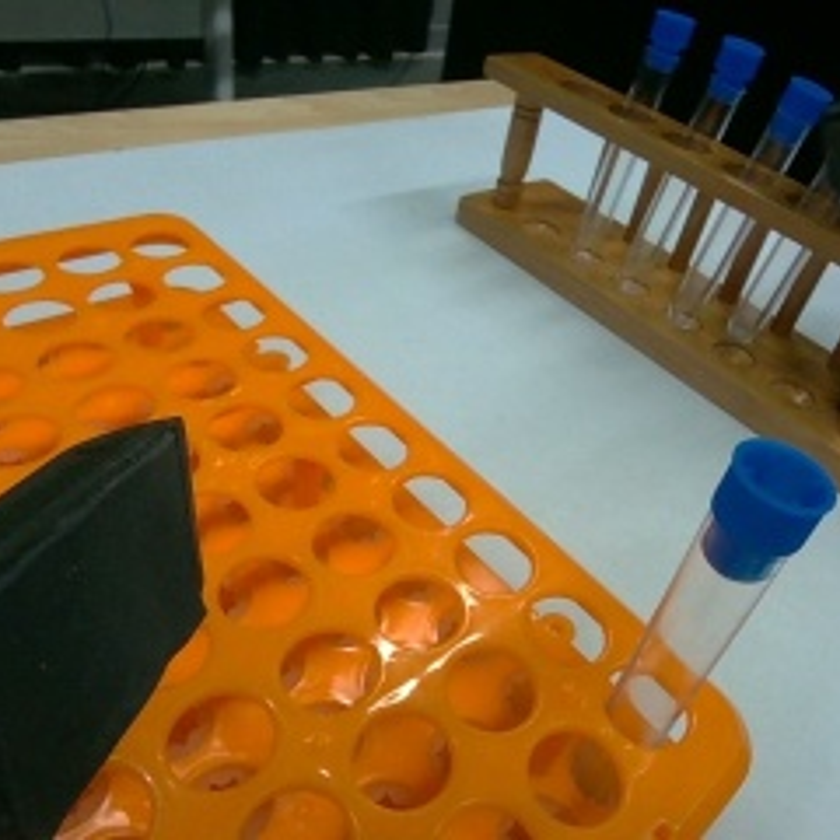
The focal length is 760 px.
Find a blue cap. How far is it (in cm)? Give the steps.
Pixel: (778, 491)
Endpoints: (733, 579), (797, 450)
Size in the image = √((797 − 733)² + (579 − 450)²) = 144 px
Actual size ≈ 2.3 cm
Depth = focal length × actual size ÷ size in the image = 760 × 2.3 ÷ 144 = 12.1 cm
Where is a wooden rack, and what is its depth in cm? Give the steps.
Pixel: (789, 383)
Endpoints: (638, 346), (755, 176)
Size in the image = √((755 − 638)² + (346 − 176)²) = 206 px
Actual size ≈ 8.6 cm
Depth = focal length × actual size ÷ size in the image = 760 × 8.6 ÷ 206 = 31.7 cm
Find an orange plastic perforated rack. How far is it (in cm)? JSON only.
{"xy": [376, 708], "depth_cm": 14.1}
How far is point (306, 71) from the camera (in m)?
2.319
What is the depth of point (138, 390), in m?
0.193
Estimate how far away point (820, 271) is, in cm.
32.9
